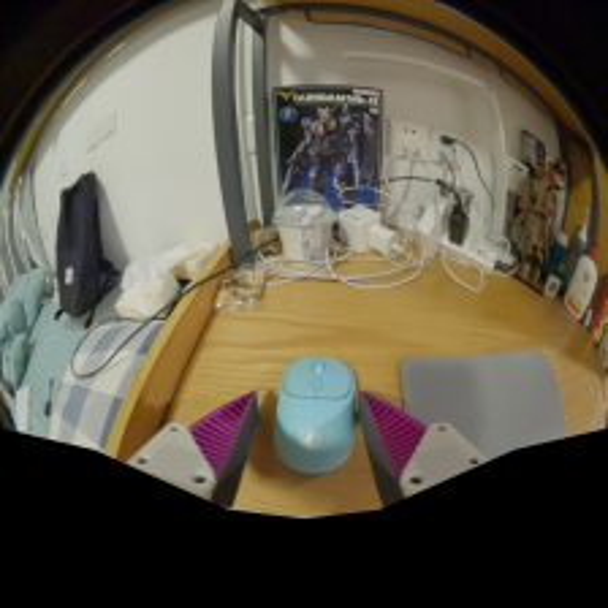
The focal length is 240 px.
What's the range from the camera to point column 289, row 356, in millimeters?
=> 242 mm
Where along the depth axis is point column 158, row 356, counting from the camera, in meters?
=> 0.189 m
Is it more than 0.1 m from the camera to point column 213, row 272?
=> yes
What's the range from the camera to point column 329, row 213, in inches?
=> 13.6 in
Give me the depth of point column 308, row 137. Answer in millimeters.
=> 340 mm
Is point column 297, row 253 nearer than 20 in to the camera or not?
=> yes
